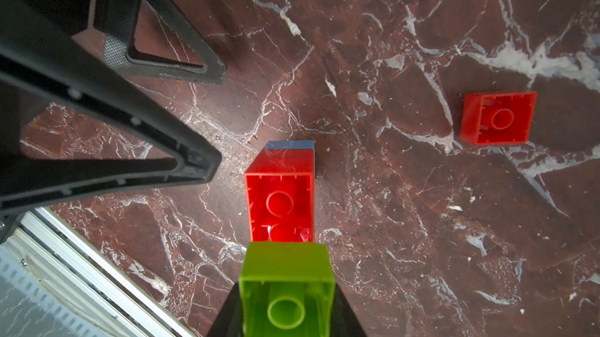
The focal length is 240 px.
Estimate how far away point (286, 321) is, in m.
0.082
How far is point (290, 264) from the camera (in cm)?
8.3
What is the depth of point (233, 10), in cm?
18.1
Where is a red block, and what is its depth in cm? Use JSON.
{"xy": [497, 115], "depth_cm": 16.0}
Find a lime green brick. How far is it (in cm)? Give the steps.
Location: (286, 280)
Opposite edges: (241, 298), (332, 300)
Size in the image = sqrt((332 - 241)^2 + (300 - 298)^2) = 91 px
Actual size: about 3.2 cm
Depth = focal length * actual size / size in the image = 240 * 3.2 / 91 = 8.4 cm
